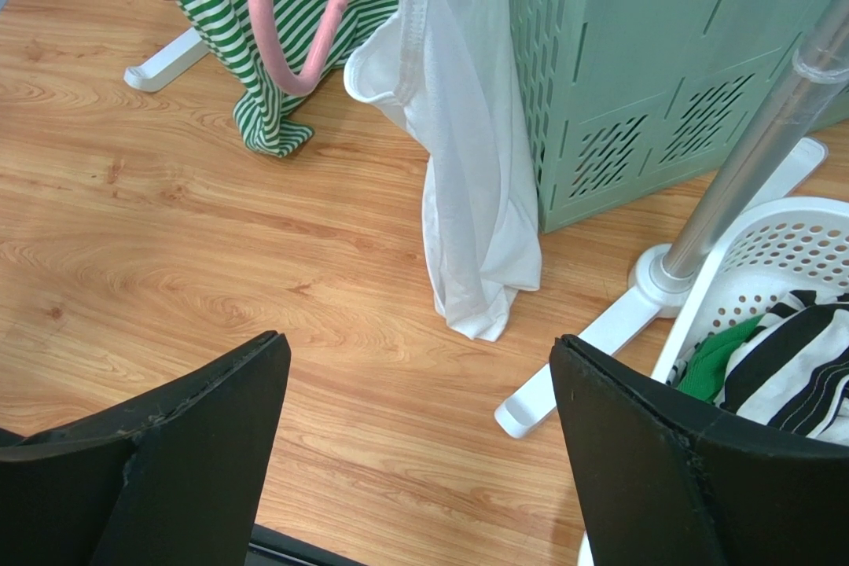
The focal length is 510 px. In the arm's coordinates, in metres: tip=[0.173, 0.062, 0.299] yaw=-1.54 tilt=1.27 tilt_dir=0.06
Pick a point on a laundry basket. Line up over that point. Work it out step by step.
Laundry basket: pixel (832, 248)
Where the gripper would land: (464, 434)
Error right in the image ≈ 0.282 m
Error up in the image ≈ 0.122 m
Image right, in the arm's axes = (cos(yaw), sin(yaw)) = (cos(-1.54), sin(-1.54)) = (0.031, -1.000)
Image up, in the arm's axes = (-sin(yaw), cos(yaw)) = (1.000, 0.031)
Move = error right * image right + error up * image up = 0.282 * (0.031, -1.000) + 0.122 * (1.000, 0.031) = (0.131, -0.278) m
Target = tip + move = (0.173, 0.062) + (0.131, -0.278) = (0.304, -0.216) m
Length of the move = sqrt(0.131^2 + (-0.278)^2) = 0.307 m
Already lined up (within 0.02 m)? 0.307 >= 0.02, so no
